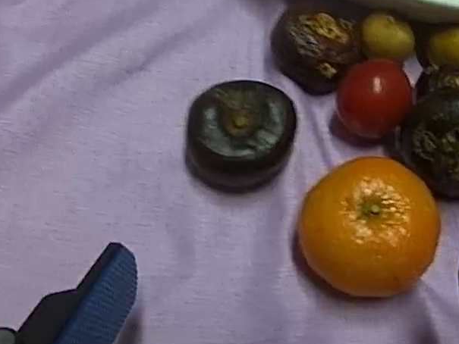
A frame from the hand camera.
Q: Would shoving the large orange at (369, 220) rightward bring it closer to the middle of the picture?
[a] yes
[b] no
A: b
Q: Hit the large orange at (369, 220) sideways toward the farthest side edge of the frame. Which way is that, left or right?
[a] left
[b] right
A: a
